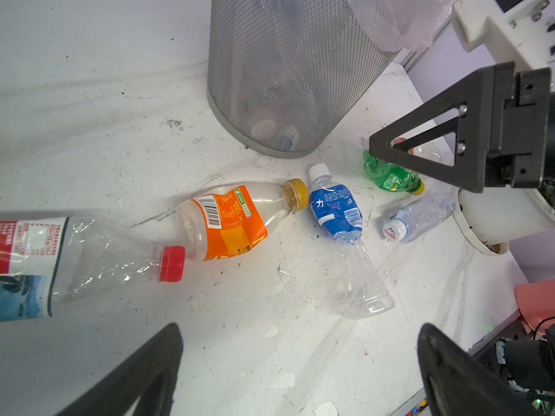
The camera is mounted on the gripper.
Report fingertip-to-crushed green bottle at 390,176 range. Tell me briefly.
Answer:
Close to 15.9 in.
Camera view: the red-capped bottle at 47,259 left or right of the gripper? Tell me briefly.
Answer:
Looks like left.
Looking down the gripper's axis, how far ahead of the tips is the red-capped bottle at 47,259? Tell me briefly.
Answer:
Looks like 3.0 in.
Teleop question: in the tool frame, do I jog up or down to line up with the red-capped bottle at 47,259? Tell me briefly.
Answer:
Move the gripper down.
